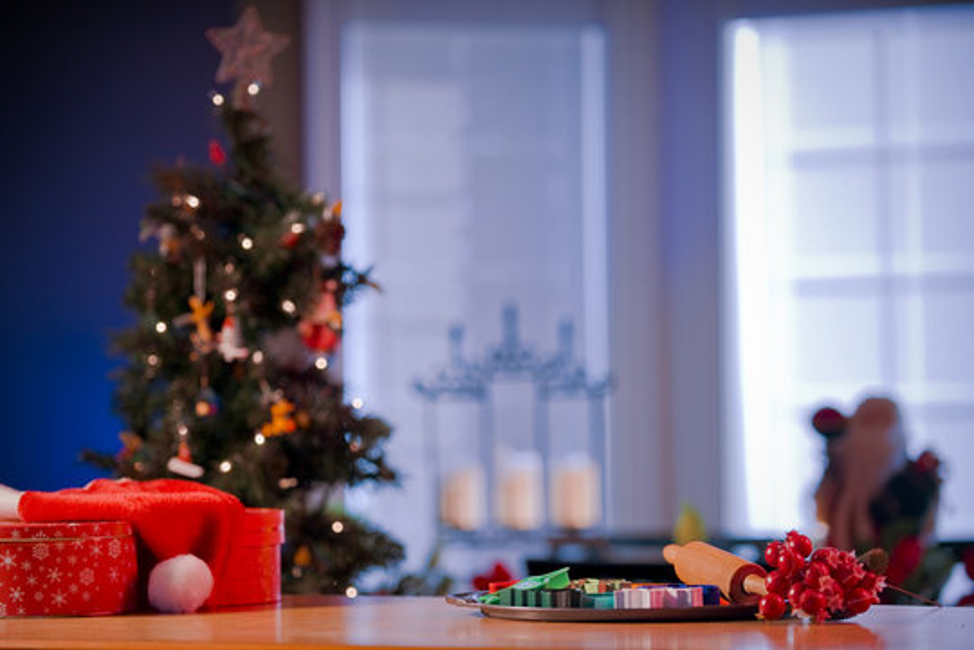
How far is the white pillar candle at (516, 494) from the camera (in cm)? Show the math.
Opposite edges: (519, 450), (519, 530)
True size ≈ 19.9 cm
Apparent size = 530 - 450 = 80 px
Focal length ≈ 2430 px
Depth = focal length · true size / apparent size = 2430 · 19.9 / 80 = 604.5 cm
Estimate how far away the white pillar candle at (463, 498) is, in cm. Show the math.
Opposite edges: (466, 467), (466, 531)
True size ≈ 15.7 cm
Apparent size = 531 - 467 = 64 px
Depth = focal length · true size / apparent size = 2430 · 15.7 / 64 = 596.1 cm
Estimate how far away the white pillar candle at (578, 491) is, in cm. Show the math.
Opposite edges: (576, 452), (576, 529)
True size ≈ 18.8 cm
Apparent size = 529 - 452 = 77 px
Depth = focal length · true size / apparent size = 2430 · 18.8 / 77 = 593.3 cm
